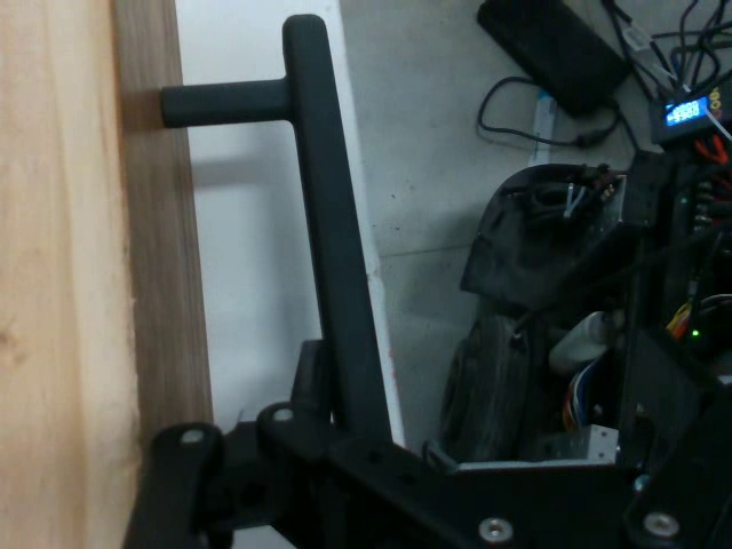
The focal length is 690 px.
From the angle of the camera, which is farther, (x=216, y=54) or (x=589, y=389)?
(x=589, y=389)

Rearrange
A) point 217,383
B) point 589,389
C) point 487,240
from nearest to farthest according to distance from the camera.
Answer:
point 217,383
point 589,389
point 487,240

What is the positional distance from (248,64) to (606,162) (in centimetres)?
76.8

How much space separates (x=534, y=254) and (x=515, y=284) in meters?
0.038

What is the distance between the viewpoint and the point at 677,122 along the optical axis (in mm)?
592

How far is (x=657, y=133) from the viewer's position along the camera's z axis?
0.607 meters

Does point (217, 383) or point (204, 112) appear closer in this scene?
point (204, 112)

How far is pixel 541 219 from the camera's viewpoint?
735mm

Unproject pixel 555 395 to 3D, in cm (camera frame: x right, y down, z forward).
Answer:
(18.6, 12.0, 68.5)

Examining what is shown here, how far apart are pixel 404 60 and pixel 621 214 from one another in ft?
1.610

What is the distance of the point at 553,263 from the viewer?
736 mm

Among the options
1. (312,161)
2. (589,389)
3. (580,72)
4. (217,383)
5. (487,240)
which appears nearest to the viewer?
(312,161)

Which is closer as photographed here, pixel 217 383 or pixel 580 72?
pixel 217 383

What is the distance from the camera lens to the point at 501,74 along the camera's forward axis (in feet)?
3.231

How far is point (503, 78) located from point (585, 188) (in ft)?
1.055

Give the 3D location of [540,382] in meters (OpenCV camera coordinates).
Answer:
(0.172, 0.108, 0.688)

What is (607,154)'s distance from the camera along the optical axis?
0.970 m

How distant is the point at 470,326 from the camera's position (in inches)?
34.41

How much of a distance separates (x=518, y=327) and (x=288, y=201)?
38.2 cm

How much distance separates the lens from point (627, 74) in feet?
3.252

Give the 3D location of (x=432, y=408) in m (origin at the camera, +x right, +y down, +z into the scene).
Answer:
(0.080, 0.164, 0.839)

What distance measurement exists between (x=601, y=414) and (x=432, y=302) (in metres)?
0.302

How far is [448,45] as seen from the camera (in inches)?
39.08
